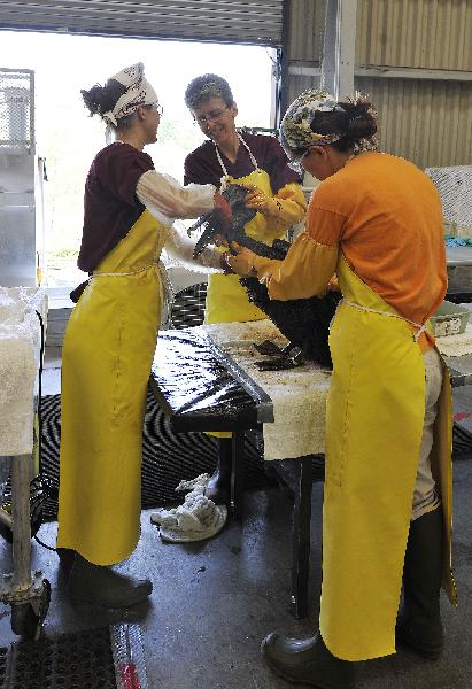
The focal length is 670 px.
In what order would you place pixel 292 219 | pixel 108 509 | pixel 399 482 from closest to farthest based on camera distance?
pixel 399 482 < pixel 108 509 < pixel 292 219

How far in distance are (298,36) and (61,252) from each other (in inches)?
107

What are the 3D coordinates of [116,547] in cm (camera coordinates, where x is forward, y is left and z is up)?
(224, 40, -68)

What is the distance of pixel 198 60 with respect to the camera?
542 centimetres

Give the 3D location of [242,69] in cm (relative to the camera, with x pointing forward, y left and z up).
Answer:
(552, -6, 228)

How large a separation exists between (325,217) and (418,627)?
4.27ft

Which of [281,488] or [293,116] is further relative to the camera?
[281,488]

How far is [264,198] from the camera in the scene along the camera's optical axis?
253 centimetres

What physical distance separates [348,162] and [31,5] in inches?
163

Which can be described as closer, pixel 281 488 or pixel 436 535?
pixel 436 535

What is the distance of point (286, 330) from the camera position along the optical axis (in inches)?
91.5

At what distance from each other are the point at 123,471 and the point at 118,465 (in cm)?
3

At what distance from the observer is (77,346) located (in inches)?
84.1

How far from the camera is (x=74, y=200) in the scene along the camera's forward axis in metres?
5.52

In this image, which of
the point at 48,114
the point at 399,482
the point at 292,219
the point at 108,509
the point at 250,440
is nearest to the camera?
the point at 399,482

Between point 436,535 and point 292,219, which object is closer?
point 436,535

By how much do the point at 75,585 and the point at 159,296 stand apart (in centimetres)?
104

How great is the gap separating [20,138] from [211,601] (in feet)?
11.2

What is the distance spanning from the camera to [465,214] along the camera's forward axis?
5559mm

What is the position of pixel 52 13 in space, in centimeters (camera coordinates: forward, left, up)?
(499, 138, 249)

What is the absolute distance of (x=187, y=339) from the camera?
269cm

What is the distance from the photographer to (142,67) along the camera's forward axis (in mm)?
2154

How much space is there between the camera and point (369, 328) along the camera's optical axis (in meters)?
1.74
